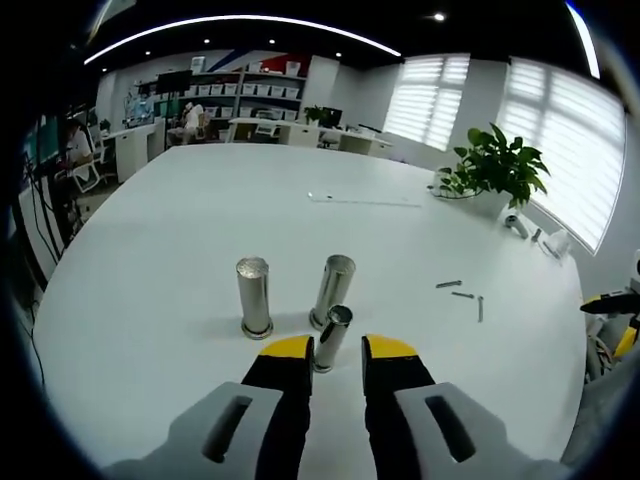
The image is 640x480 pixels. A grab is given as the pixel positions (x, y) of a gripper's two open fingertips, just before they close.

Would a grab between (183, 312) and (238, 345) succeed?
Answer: No

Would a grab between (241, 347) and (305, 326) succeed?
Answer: No

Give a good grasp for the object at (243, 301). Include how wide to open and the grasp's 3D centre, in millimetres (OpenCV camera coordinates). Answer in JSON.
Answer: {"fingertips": [[224, 301], [283, 298]], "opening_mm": 42, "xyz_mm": [-54, 38, 133]}

